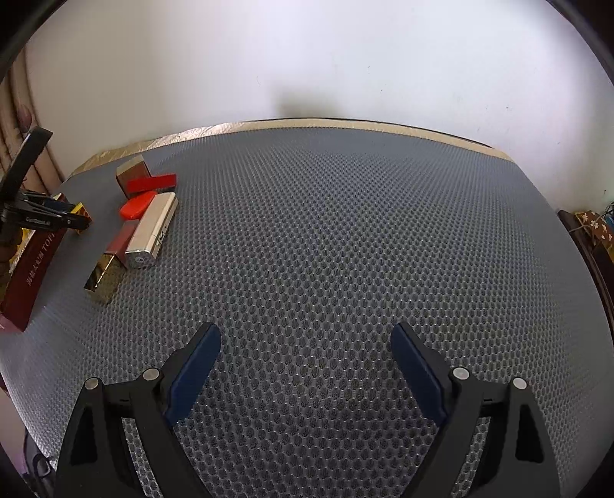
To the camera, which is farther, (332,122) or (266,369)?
(332,122)

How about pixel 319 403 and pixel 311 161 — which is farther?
pixel 311 161

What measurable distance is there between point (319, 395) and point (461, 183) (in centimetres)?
33.1

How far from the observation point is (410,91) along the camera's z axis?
1.084ft

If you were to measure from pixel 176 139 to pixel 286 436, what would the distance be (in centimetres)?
53.2

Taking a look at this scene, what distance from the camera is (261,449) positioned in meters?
0.110

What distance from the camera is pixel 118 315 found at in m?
0.163

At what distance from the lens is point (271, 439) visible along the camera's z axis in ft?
0.377

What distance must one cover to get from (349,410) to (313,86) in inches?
19.31

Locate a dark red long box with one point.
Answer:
(35,264)

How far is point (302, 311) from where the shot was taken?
0.170 metres

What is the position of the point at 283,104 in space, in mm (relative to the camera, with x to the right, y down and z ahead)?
(-46, -321, 394)

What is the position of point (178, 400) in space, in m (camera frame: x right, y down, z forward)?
(-0.047, 0.050, 0.067)

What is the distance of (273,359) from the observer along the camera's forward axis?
148 mm

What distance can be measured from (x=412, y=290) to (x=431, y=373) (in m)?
0.109

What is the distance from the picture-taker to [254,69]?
0.332 metres

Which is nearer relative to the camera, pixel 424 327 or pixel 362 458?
pixel 362 458

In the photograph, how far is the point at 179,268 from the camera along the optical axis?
0.195 metres
